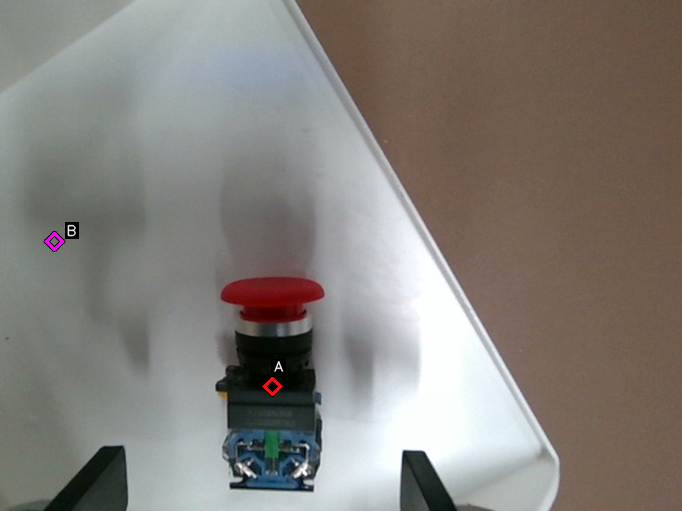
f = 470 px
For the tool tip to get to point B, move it 0.095 m to the left, 0.076 m up and 0.049 m forward.
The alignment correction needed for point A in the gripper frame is 0.001 m to the right and 0.023 m up.
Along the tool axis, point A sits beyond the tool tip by 0.012 m.
